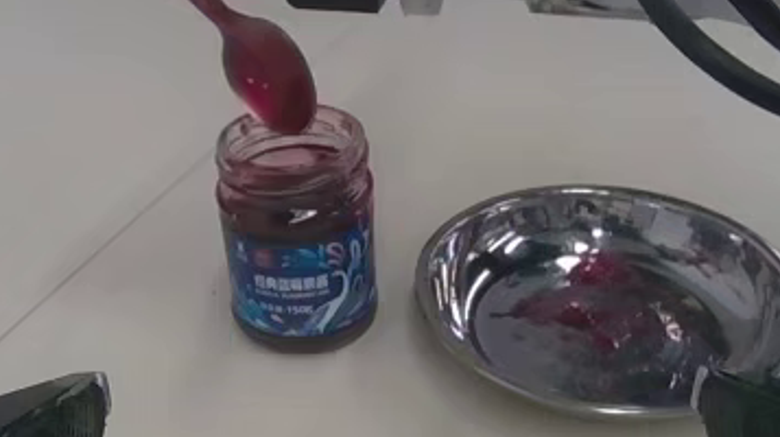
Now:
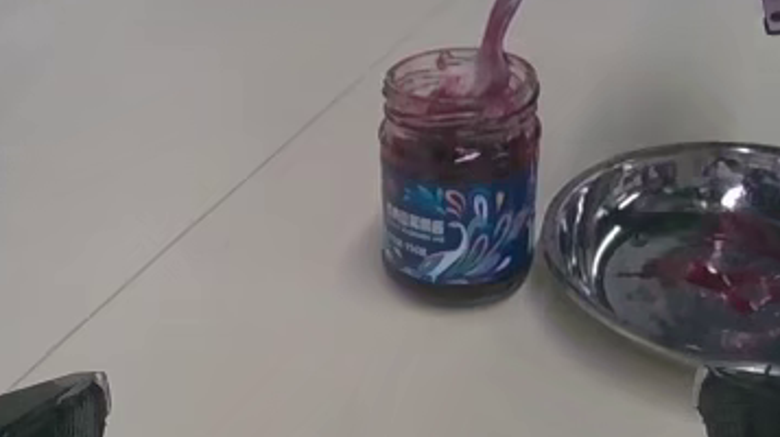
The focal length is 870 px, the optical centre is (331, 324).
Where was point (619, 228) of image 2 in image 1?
[488, 271]
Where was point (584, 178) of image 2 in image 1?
[454, 223]
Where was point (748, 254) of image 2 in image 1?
[611, 293]
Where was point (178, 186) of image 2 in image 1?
[61, 231]
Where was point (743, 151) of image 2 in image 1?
[603, 194]
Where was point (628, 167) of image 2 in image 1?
[496, 211]
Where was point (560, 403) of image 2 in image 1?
out of view
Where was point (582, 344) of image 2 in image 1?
[455, 385]
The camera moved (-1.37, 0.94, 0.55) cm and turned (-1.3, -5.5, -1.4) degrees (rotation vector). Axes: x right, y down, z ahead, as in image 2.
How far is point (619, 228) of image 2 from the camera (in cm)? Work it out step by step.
Match in image 1: (488, 271)
Lens distortion: small
Without the rotation = (488, 271) rotated by (1.3, 5.5, 1.4) degrees = (578, 255)
Disparity in x = 578 - 619 = -41 px
Pixels from centre = 578 - 331 = 247 px
Depth = (focal length * move right - pixels from centre * move ahead) / disparity = (870 * (-1.37) - 247 * 0.55) / (-41) = (-1191.9 - 135.85) / (-41) = -1327.75 / (-41) = 32.4 cm
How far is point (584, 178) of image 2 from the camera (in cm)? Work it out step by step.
Match in image 1: (454, 223)
Lens distortion: small
Without the rotation = (454, 223) rotated by (1.3, 5.5, 1.4) degrees = (544, 205)
Disparity in x = 544 - 584 = -40 px
Pixels from centre = 544 - 331 = 213 px
Depth = (focal length * move right - pixels from centre * move ahead) / disparity = (870 * (-1.37) - 213 * 0.55) / (-40) = (-1191.9 - 117.15) / (-40) = -1309.05 / (-40) = 32.7 cm
